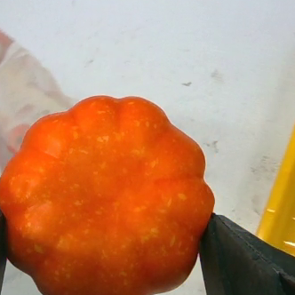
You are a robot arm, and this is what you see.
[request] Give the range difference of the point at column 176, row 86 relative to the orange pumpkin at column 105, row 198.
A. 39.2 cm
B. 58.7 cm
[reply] A.
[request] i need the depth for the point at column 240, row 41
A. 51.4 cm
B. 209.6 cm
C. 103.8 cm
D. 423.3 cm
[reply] A.
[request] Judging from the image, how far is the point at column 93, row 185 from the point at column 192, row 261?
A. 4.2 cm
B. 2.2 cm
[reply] A.
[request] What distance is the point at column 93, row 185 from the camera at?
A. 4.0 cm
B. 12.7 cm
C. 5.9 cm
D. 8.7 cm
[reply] B.
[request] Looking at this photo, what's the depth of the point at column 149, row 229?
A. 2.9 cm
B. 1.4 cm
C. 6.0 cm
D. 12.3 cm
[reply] D.
